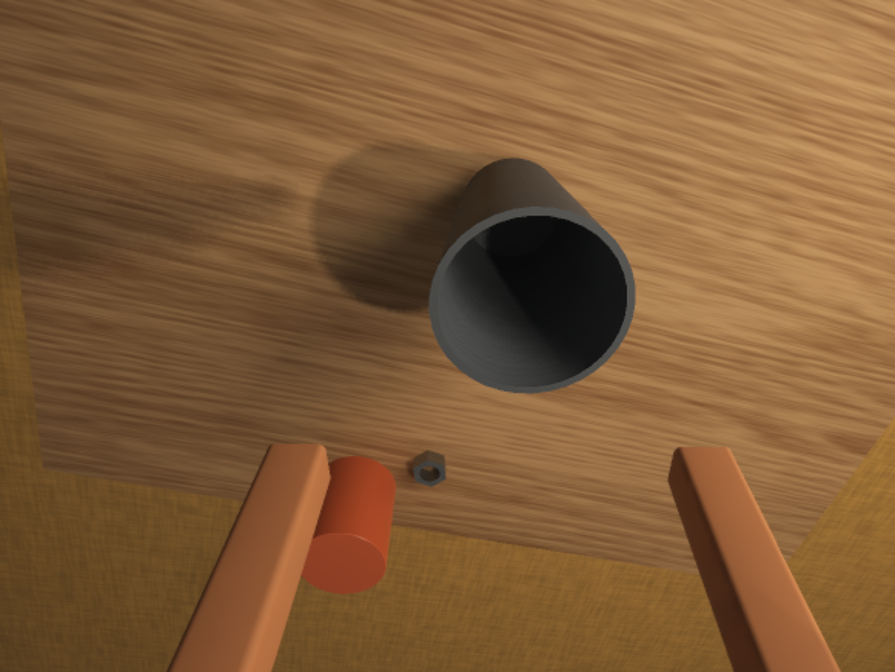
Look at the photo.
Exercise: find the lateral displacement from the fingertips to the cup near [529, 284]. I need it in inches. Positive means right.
+0.7
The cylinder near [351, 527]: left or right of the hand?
left
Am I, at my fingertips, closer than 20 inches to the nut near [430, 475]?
yep
